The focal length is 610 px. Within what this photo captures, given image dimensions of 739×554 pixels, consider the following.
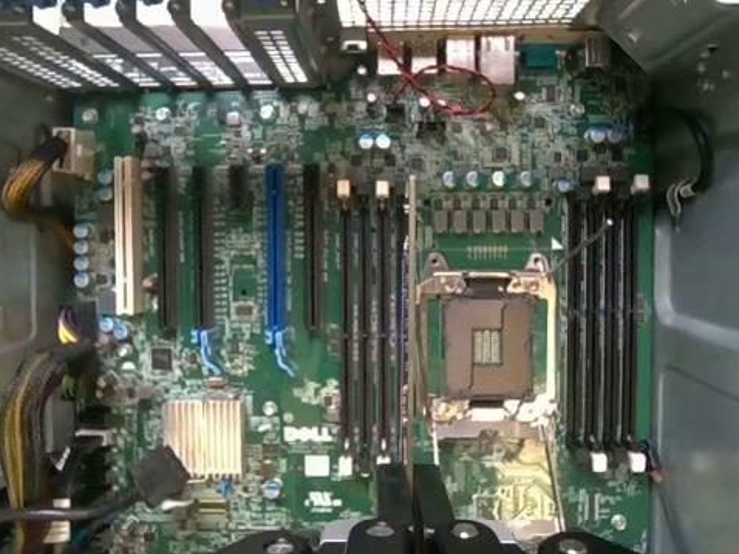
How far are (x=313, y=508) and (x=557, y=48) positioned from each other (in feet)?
0.940

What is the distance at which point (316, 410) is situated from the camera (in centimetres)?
34.6

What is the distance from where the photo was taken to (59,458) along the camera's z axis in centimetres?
34.7

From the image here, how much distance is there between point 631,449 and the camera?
0.331 metres

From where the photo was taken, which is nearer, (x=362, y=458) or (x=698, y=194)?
(x=698, y=194)

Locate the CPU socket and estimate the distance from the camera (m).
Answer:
(484, 342), 0.339 m

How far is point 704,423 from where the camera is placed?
290mm

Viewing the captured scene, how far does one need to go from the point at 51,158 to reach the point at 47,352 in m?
0.090

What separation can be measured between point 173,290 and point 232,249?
0.129 feet

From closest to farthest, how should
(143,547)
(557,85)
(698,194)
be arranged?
(698,194), (557,85), (143,547)

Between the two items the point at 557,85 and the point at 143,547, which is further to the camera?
the point at 143,547

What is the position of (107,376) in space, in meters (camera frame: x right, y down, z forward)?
(-0.149, 0.056, 0.344)

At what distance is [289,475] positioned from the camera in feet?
1.143

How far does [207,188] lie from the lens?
1.107 ft

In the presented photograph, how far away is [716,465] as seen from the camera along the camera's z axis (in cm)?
28.0

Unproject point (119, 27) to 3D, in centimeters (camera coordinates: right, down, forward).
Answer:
(-9.9, -9.9, 23.4)

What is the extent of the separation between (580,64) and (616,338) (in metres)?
0.149

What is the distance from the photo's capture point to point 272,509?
35.0 cm

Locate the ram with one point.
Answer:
(408,310)
